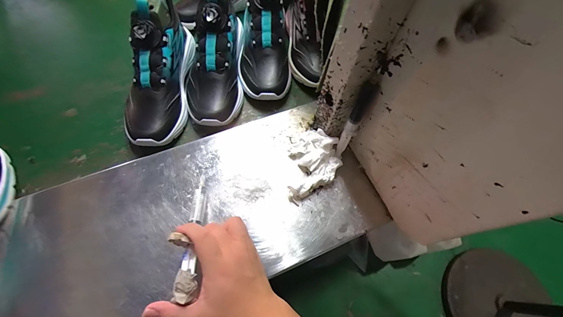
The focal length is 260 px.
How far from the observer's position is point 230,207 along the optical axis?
14.77 inches

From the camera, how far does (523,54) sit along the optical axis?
166mm

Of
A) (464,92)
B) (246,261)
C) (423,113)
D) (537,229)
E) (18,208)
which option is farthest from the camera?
(537,229)

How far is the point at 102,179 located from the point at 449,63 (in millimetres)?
448

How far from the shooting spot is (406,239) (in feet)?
2.694

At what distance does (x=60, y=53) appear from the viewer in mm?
564

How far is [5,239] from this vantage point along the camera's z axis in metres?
0.345

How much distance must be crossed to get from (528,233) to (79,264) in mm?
1729

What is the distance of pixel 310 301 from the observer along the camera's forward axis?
0.903 m

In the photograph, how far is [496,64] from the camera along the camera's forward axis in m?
0.181

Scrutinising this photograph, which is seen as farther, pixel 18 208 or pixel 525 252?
pixel 525 252

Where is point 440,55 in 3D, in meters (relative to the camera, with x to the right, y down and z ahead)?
(0.137, -0.089, 0.221)

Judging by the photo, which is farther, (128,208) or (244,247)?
(128,208)

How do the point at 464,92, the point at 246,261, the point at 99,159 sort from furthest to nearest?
1. the point at 99,159
2. the point at 246,261
3. the point at 464,92

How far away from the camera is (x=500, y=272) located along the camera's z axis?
3.140 ft

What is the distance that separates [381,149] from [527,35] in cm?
19.8

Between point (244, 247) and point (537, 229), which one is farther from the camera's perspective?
point (537, 229)

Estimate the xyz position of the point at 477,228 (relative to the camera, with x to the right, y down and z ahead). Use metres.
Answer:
(0.187, 0.067, 0.245)

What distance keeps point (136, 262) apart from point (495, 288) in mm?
1170

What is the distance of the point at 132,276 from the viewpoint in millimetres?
329

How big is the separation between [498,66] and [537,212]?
0.371 feet

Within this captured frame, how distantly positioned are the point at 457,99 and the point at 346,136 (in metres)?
0.164

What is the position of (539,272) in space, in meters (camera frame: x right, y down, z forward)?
(1.230, 0.543, 1.225)
